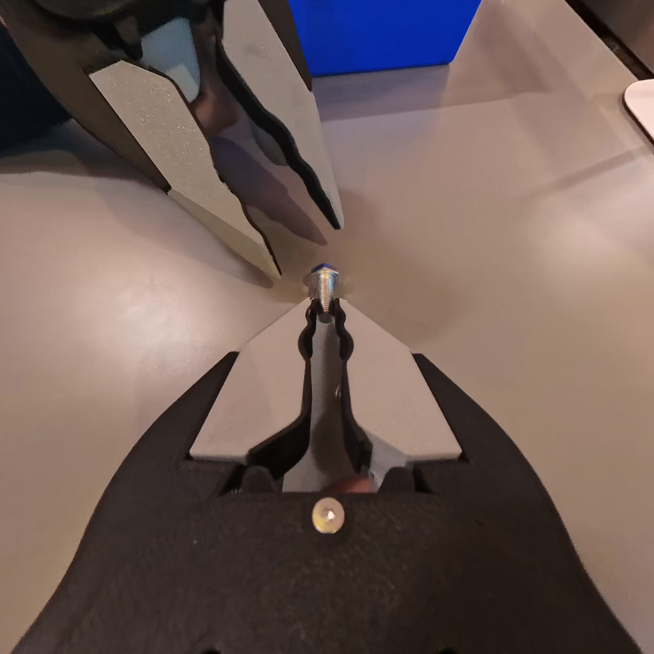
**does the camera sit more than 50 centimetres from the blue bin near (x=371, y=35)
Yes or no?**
no

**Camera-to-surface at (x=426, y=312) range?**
~17.4 centimetres

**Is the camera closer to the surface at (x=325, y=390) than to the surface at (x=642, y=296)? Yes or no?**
yes

